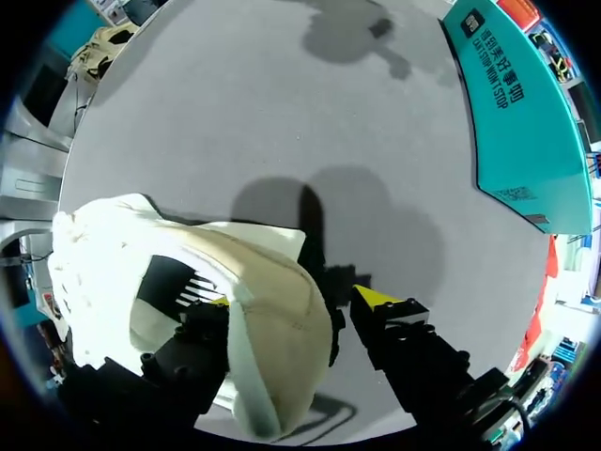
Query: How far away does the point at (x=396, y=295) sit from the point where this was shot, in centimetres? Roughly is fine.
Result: 15
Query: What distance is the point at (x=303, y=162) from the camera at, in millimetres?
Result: 151
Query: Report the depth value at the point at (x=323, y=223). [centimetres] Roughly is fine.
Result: 15
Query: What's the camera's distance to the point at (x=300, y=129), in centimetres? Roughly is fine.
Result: 15
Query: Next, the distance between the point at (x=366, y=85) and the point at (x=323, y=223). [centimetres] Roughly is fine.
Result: 14
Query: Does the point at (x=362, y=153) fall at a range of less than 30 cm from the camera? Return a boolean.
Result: True
